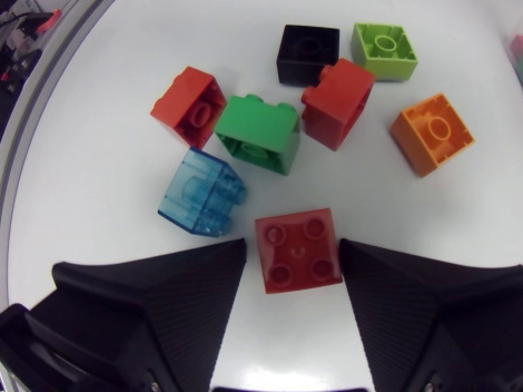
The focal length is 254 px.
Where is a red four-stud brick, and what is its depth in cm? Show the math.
Position in the image: (299, 249)
Opposite edges: (259, 257), (336, 245)
Size in the image = √((336 - 259)² + (257 - 245)²) = 78 px
True size ≈ 3.1 cm
Distance from the camera = focal length · true size / size in the image = 254 · 3.1 / 78 = 10.1 cm
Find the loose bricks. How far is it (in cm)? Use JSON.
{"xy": [258, 131], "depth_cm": 9.8}
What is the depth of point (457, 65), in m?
0.145
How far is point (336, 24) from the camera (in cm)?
15.5
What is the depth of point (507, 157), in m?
0.125
